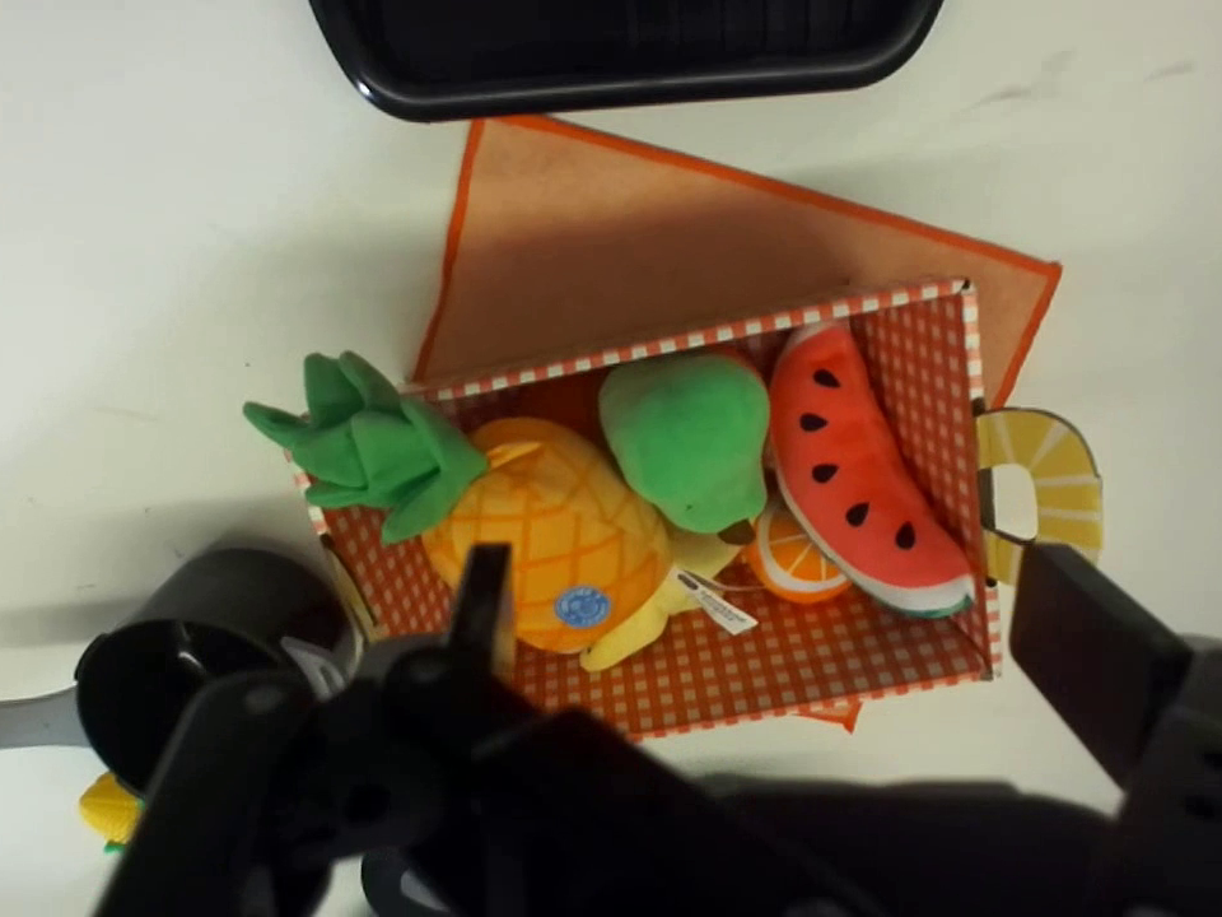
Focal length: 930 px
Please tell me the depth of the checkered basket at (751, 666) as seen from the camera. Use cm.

The checkered basket at (751, 666) appears at a camera distance of 42.4 cm.

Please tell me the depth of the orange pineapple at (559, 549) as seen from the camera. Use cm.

The orange pineapple at (559, 549) appears at a camera distance of 34.5 cm.

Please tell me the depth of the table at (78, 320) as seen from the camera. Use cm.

The table at (78, 320) appears at a camera distance of 44.3 cm.

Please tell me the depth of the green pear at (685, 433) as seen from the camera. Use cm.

The green pear at (685, 433) appears at a camera distance of 33.7 cm.

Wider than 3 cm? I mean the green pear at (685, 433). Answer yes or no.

Yes

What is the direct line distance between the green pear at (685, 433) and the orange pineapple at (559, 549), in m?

In the real scene, the green pear at (685, 433) and the orange pineapple at (559, 549) are separated by 0.063 m, point to point.

